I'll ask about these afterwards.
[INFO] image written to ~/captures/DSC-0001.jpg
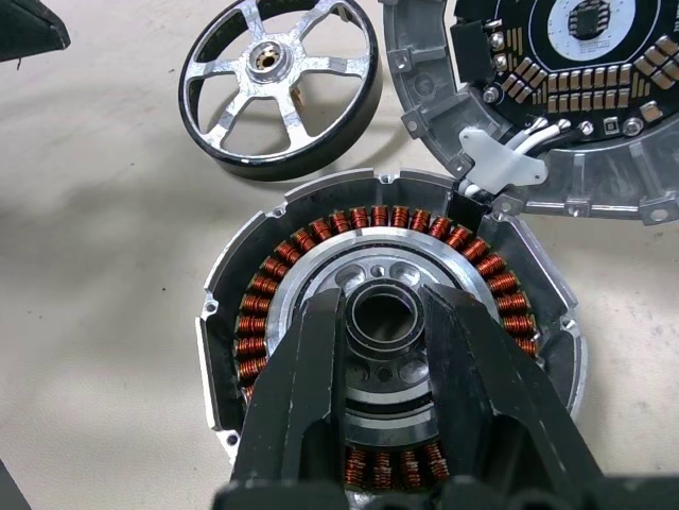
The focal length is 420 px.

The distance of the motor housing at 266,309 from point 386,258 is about 35 mm.
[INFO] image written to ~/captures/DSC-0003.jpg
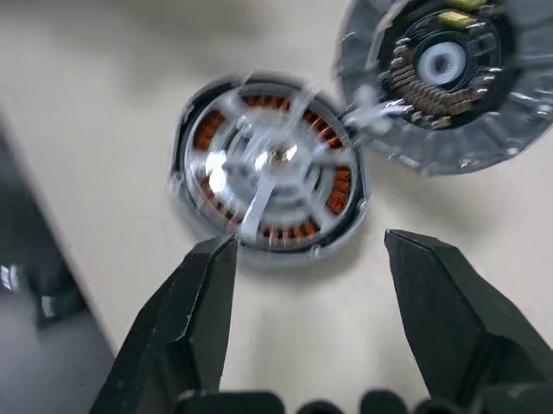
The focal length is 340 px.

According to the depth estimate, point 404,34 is 141 mm from the camera.
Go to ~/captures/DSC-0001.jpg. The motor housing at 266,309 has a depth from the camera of 111 mm.
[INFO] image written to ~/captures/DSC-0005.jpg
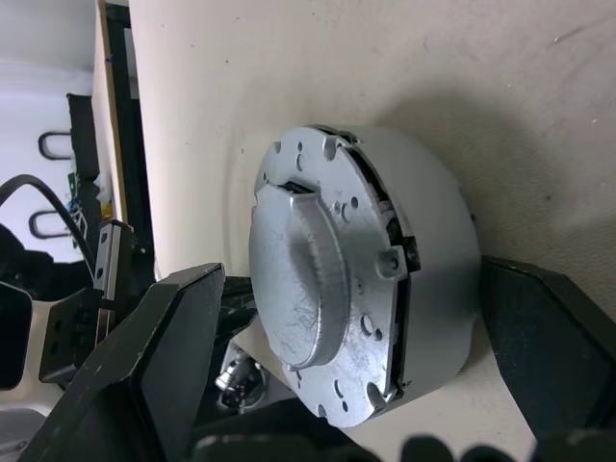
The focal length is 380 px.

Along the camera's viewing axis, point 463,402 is 111 mm out.
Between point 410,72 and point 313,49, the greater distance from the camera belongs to point 313,49.
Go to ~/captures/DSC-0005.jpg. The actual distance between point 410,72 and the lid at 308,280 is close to 72 mm.
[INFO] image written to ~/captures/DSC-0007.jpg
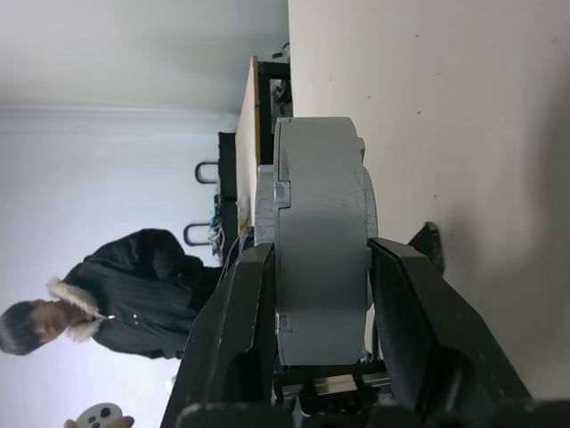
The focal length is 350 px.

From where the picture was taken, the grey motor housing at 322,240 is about 93 mm away.
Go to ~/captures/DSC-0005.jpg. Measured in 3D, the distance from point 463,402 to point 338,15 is 140 mm.
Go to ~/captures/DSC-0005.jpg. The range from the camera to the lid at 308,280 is 98 mm.
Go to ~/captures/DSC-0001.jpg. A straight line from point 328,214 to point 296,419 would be 77 mm long.
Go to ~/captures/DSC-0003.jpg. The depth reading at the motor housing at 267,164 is 154 mm.
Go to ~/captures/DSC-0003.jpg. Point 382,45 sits 147 mm from the camera.
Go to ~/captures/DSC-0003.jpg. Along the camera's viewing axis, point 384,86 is 154 mm out.
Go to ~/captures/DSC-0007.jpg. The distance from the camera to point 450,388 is 61 mm.
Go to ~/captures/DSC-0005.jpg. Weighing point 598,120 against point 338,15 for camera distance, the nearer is point 598,120.
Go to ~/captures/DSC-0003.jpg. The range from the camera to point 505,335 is 61 mm.
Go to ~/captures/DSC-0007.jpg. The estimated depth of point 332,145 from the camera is 103 mm.
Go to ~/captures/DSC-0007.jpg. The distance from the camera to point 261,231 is 101 mm.
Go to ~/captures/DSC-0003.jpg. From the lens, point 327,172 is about 162 mm away.
